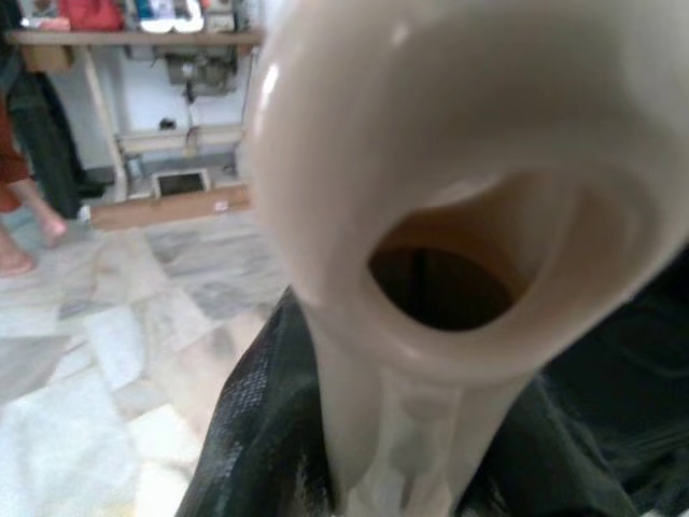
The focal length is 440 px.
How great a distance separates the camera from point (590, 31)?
0.154 ft

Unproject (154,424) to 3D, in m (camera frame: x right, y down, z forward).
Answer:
(-0.397, 0.349, 0.915)

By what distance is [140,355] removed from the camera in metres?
1.080

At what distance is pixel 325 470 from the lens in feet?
0.199

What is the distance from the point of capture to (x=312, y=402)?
0.060 metres

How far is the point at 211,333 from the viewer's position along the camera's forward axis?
1160mm

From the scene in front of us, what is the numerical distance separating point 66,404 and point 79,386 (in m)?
0.052

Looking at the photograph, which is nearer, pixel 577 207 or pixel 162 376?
pixel 577 207

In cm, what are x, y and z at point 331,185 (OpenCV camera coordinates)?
(-0.2, -0.9, 5.5)

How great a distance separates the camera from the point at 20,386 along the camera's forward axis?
98.9 centimetres

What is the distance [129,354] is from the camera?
1.083 metres

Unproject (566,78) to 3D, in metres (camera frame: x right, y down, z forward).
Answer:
(0.024, -0.020, 0.048)

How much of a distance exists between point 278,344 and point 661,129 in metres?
0.056

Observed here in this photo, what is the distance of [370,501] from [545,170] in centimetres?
5.1

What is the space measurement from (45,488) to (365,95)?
1027mm

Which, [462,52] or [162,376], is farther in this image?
[162,376]

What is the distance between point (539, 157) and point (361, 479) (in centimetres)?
4.8

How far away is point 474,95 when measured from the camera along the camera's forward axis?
0.160 ft

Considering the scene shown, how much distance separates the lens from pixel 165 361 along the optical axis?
106.9 centimetres

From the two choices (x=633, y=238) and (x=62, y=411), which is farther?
(x=62, y=411)

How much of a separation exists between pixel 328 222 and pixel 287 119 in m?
0.014
